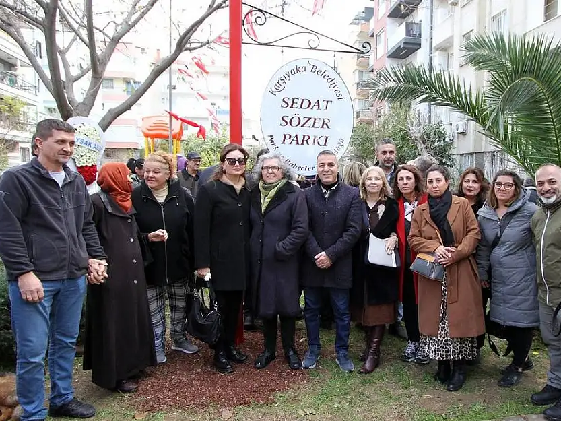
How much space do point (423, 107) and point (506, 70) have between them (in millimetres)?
17659

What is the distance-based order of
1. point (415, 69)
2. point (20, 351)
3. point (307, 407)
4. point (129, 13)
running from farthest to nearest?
point (129, 13) > point (415, 69) > point (307, 407) > point (20, 351)

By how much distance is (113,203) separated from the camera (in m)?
3.75

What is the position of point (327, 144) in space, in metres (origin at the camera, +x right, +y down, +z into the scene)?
(0.49, -0.68, 4.85)

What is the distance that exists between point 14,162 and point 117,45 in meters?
24.4

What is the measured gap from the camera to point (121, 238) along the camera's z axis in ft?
12.4

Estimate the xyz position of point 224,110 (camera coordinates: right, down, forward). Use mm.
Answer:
(-7375, -13138, 61693)

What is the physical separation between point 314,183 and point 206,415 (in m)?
2.25

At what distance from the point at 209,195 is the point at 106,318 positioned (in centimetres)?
131

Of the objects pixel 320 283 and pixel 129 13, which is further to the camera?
pixel 129 13

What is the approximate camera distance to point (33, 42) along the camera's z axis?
66.5 feet

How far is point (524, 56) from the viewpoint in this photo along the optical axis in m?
4.84

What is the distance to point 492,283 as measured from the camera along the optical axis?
396 centimetres

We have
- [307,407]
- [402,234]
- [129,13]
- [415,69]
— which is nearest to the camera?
[307,407]

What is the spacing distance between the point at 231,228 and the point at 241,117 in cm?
135

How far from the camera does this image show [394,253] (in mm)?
4200

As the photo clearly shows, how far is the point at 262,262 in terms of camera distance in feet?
13.8

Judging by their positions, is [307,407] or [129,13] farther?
[129,13]

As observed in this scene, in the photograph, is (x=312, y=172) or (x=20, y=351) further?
(x=312, y=172)

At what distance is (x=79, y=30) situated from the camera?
32.9 ft

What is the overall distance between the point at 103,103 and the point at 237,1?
146 feet

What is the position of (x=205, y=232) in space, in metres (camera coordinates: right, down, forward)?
(-0.66, 0.20, 4.11)

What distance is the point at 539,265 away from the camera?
142 inches
